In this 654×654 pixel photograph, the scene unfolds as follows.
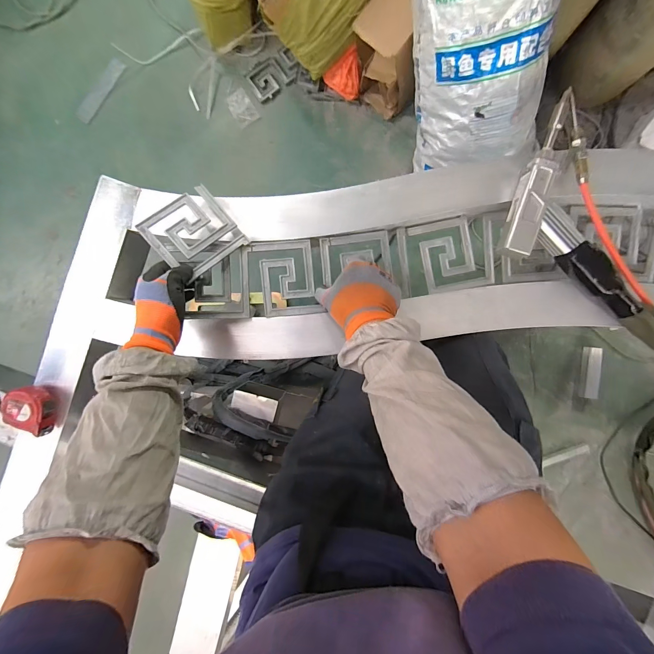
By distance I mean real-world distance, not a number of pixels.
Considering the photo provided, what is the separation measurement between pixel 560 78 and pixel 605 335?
82.2 centimetres

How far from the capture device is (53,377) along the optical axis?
51.2 centimetres

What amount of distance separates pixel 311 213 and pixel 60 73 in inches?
49.32

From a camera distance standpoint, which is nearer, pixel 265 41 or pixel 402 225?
pixel 402 225

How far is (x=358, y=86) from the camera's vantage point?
3.184ft

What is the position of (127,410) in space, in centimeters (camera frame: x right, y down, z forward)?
(-21.2, 8.9, 32.4)

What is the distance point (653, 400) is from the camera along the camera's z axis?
3.126 ft

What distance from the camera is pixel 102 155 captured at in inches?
41.28

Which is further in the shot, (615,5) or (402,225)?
(615,5)

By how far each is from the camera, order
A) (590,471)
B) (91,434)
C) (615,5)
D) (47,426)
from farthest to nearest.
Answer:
(590,471) > (615,5) > (47,426) > (91,434)

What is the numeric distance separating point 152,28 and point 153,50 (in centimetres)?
6.5

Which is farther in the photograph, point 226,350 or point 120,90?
point 120,90

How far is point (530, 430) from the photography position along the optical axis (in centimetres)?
41.6

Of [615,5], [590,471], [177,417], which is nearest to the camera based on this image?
[177,417]

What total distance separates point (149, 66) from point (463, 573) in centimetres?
149.3

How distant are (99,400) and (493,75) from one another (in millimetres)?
937

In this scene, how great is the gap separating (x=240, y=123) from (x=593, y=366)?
142.6 cm

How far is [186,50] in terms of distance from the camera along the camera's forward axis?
1032 millimetres

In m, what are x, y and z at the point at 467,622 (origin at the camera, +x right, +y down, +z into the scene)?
(0.086, 0.182, 0.188)

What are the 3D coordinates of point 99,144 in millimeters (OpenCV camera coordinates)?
(-784, -628, 1050)

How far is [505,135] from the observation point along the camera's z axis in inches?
29.68

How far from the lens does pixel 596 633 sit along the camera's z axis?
14.9 cm

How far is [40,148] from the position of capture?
106.5cm
